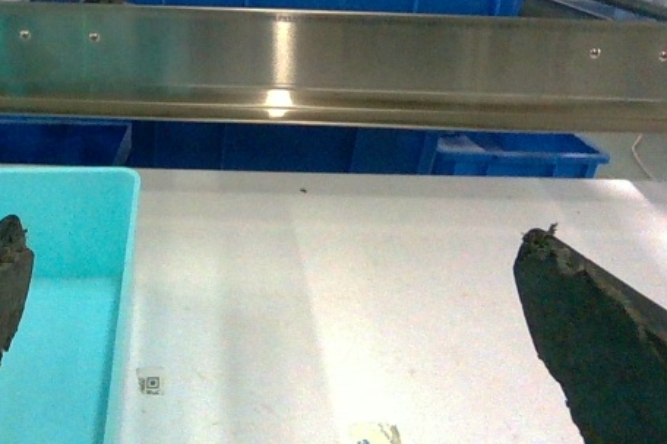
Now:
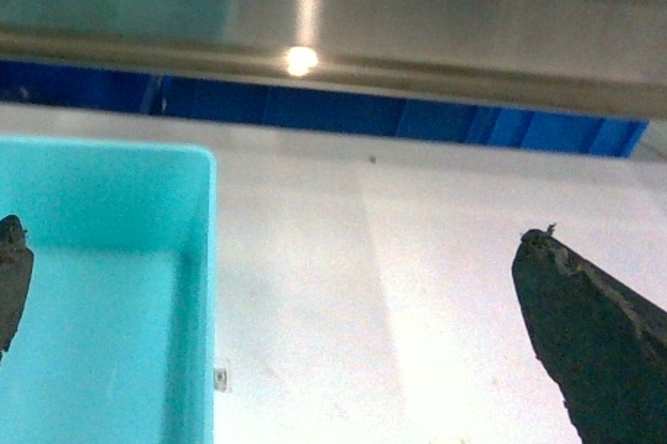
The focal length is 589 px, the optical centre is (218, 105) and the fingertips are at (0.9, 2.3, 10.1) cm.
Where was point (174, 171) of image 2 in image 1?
[104, 192]
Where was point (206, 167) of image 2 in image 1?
[131, 184]
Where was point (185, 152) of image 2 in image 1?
[113, 173]
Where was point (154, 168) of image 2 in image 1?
[85, 190]
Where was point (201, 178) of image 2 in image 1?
[125, 196]
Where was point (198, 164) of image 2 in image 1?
[123, 183]
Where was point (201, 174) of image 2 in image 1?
[125, 192]
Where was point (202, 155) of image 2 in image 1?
[129, 174]
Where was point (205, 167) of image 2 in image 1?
[130, 184]
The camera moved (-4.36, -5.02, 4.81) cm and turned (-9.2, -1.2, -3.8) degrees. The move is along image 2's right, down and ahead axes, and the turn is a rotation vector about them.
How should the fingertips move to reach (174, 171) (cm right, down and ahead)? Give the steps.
Match in image 1: (104, 192)
Lens distortion: small
With the camera's turn undone = (104, 192) rotated by (9.2, 1.2, 3.8) degrees = (115, 90)
Shift in y = 90 - 171 = -81 px
Pixels from centre = 90 - 105 = -15 px
Depth = (focal length * move down - pixels from centre * move ahead) / shift = (589 * (-5.02) - (-15) * 4.81) / (-81) = (-2956.78 - (-72.15)) / (-81) = -2884.63 / (-81) = 35.6 cm
Right of the camera = (x - centre x) * depth / focal length = (174 - 218) * 35.6 / 589 = -2.7 cm
Down from the camera = (y - centre y) * depth / focal length = (171 - 105) * 35.6 / 589 = 4.0 cm
Offset = (right, down, depth) - fingertips = (-2.7, 4.0, 35.6) - (0.9, 2.3, 10.1) = (-3.6, 1.7, 25.5) cm
Would the fingertips close on that exact spot? no
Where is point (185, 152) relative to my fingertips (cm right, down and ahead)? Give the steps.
Match in image 1: (113, 173)
Lens distortion: small
With the camera's turn undone = (113, 173) rotated by (9.2, 1.2, 3.8) degrees = (125, 71)
Shift in y = 71 - 152 = -81 px
Pixels from centre = 71 - 105 = -34 px
Depth = (focal length * move down - pixels from centre * move ahead) / shift = (589 * (-5.02) - (-34) * 4.81) / (-81) = (-2956.78 - (-163.54)) / (-81) = -2793.24 / (-81) = 34.5 cm
Right of the camera = (x - centre x) * depth / focal length = (185 - 218) * 34.5 / 589 = -1.9 cm
Down from the camera = (y - centre y) * depth / focal length = (152 - 105) * 34.5 / 589 = 2.8 cm
Offset = (right, down, depth) - fingertips = (-1.9, 2.8, 34.5) - (0.9, 2.3, 10.1) = (-2.8, 0.5, 24.4) cm
Would the fingertips close on that exact spot? no
